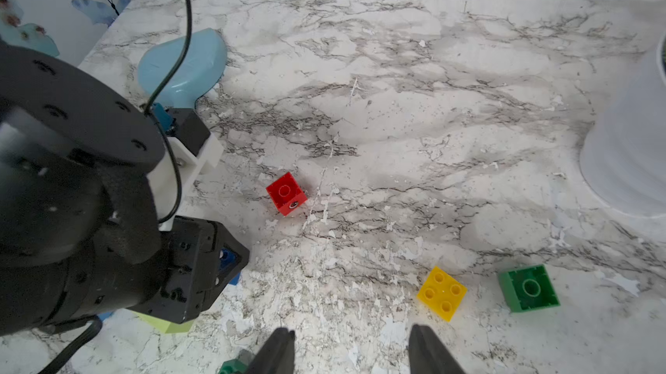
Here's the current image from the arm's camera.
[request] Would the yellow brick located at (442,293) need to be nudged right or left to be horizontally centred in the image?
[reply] left
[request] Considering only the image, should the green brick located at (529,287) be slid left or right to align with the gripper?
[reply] left
